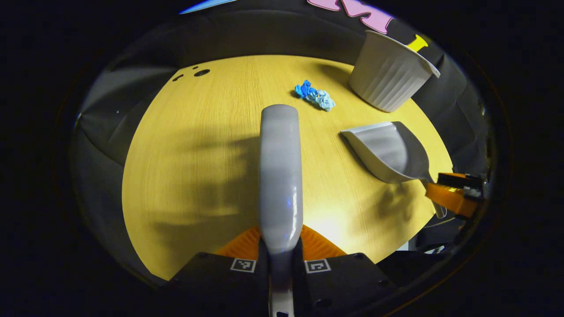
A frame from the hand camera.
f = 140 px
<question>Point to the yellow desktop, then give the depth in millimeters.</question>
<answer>(198,145), 193mm</answer>
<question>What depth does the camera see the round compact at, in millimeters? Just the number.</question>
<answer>can't see any round compact</answer>
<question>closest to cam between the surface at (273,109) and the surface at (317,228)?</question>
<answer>surface at (273,109)</answer>
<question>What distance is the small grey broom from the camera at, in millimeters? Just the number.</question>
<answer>106</answer>
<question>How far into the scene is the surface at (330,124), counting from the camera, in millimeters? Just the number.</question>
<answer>251</answer>
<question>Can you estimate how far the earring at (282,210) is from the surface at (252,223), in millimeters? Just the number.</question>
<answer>not in frame</answer>
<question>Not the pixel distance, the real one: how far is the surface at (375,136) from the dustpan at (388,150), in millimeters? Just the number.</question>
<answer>44</answer>
